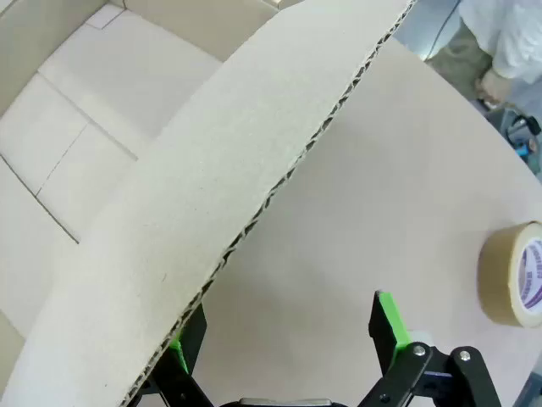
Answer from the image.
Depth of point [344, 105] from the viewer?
The depth is 28.4 centimetres.
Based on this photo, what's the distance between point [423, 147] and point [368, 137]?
Estimated: 6.3 centimetres.
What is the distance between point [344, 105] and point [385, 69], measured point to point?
roughly 7.7 centimetres
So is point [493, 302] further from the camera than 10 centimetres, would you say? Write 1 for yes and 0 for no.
1
